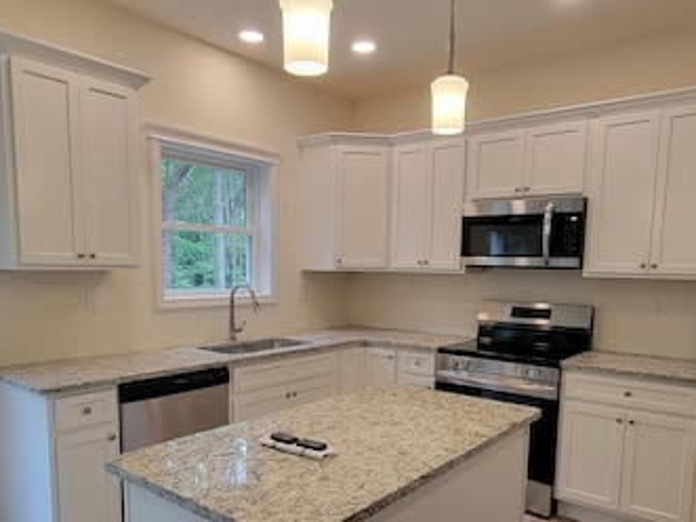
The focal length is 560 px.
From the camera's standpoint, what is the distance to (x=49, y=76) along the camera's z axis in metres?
2.71

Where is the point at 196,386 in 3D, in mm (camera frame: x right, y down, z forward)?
(-799, 677, 2882)

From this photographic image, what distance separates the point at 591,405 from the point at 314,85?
3.07 metres

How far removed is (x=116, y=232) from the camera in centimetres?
296

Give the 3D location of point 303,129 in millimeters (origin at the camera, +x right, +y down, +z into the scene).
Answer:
(-341, -960, 4474)

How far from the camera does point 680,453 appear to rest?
2.72m

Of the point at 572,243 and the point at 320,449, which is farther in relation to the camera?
the point at 572,243

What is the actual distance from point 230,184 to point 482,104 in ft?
6.25

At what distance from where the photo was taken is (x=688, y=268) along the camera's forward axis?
305cm

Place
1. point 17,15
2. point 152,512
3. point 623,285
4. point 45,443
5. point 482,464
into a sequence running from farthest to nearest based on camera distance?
point 623,285 > point 17,15 > point 45,443 > point 482,464 > point 152,512

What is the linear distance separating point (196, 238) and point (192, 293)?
1.26ft

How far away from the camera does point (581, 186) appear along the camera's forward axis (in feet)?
11.2

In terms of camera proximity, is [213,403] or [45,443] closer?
[45,443]

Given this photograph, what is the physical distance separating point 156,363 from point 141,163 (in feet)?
3.90

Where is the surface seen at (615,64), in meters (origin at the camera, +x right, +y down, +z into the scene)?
(1.66, -1.18, 3.70)

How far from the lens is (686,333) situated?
327 centimetres

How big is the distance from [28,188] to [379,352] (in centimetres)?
234

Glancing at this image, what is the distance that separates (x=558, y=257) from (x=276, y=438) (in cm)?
241

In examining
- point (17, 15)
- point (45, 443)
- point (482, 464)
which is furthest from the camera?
point (17, 15)

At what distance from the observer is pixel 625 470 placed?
2864mm

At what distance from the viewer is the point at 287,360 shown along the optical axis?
339cm

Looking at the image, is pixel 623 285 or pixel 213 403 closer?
pixel 213 403

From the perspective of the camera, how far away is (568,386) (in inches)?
121
